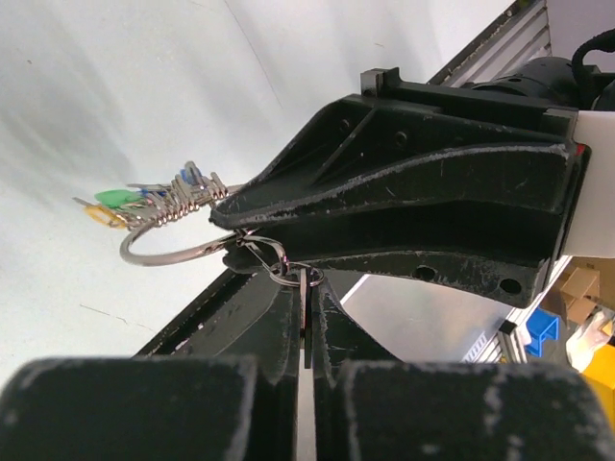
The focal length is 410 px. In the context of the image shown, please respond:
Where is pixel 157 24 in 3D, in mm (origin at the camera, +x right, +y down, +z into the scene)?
(-120, -165, 331)

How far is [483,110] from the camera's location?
155 mm

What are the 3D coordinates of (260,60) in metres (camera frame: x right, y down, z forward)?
(-0.044, -0.161, 0.390)

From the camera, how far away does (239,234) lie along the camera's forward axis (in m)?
0.170

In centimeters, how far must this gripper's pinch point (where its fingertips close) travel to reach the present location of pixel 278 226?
3.4

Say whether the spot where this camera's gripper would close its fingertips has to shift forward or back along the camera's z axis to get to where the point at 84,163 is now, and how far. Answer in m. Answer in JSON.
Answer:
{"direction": "forward", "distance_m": 0.176}

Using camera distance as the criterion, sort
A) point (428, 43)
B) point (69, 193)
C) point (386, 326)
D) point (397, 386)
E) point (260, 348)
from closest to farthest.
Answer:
point (397, 386) < point (260, 348) < point (69, 193) < point (428, 43) < point (386, 326)

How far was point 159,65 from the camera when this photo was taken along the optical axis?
340mm

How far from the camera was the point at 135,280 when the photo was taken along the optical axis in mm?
373

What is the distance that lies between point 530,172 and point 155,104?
30.5cm

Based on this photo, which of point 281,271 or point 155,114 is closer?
point 281,271

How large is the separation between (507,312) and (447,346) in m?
0.196

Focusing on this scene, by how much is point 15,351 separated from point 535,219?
1.243 feet

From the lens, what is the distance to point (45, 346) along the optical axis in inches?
13.47

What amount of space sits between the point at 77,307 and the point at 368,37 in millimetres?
398

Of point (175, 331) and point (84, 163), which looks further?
point (175, 331)

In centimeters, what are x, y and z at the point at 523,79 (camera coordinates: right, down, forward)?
(10.6, -7.4, 20.0)

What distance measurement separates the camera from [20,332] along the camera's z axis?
32.9cm

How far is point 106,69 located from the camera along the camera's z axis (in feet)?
1.044

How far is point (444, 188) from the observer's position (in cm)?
14.4

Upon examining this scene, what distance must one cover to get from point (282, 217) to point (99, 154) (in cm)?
24.2

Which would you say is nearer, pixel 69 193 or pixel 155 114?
pixel 69 193

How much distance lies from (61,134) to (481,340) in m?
0.765

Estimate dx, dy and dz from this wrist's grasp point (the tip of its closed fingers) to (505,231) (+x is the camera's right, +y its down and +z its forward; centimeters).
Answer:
(7.5, -1.9, 0.5)

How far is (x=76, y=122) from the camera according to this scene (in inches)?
12.40

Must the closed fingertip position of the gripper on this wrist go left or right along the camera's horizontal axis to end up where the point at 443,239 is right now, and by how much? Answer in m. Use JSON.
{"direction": "right", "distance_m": 0.053}

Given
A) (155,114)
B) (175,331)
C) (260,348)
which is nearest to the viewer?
(260,348)
